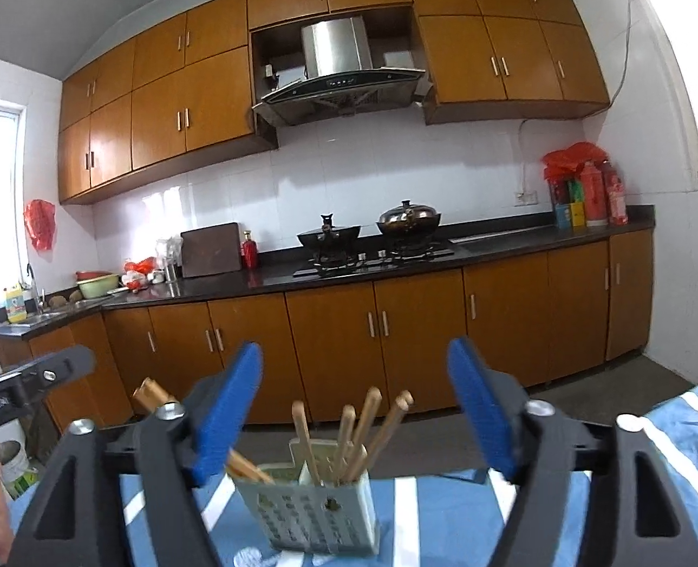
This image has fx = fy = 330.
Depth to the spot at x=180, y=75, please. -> 1.37 m
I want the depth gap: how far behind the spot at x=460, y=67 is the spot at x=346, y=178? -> 0.49 m
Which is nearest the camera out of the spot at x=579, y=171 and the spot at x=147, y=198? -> the spot at x=579, y=171
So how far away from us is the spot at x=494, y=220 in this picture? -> 1.74 m
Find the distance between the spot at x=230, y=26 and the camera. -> 1.31 m
